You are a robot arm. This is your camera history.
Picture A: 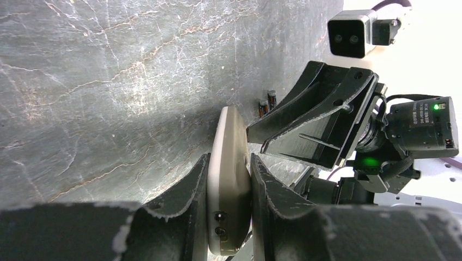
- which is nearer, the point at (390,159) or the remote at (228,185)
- The remote at (228,185).
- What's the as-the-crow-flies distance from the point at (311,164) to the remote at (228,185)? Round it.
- ~0.14m.
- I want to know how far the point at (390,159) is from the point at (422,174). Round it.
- ~0.05m.
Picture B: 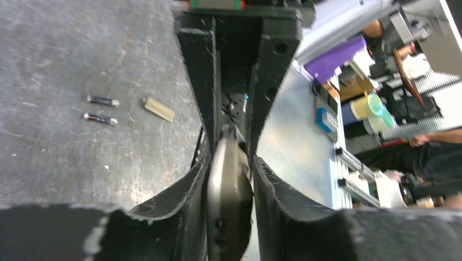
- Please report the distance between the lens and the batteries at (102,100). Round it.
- ~0.35m.
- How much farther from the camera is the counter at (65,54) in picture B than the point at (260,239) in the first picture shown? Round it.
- 0.25m.
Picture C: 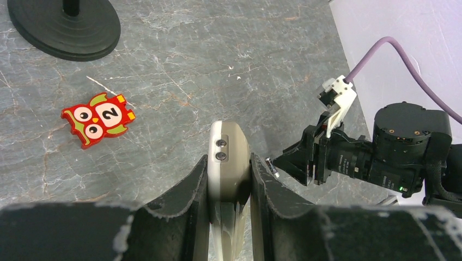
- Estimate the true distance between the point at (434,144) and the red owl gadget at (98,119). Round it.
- ~0.38m.
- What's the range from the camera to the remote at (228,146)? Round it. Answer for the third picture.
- ~0.12m.
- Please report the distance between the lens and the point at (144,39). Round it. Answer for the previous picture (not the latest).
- ~0.44m.
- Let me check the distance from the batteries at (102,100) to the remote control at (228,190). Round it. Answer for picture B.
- ~0.32m.
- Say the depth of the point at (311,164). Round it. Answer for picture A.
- ~0.22m.
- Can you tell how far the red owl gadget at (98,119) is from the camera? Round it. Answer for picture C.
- ~0.28m.
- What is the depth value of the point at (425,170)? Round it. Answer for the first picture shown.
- ~0.30m.
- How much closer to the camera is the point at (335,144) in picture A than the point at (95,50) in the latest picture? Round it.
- 0.08m.
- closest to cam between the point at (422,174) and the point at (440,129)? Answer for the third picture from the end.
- The point at (440,129).
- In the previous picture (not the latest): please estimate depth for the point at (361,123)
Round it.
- ~2.85m.
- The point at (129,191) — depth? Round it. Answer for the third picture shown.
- ~0.29m.
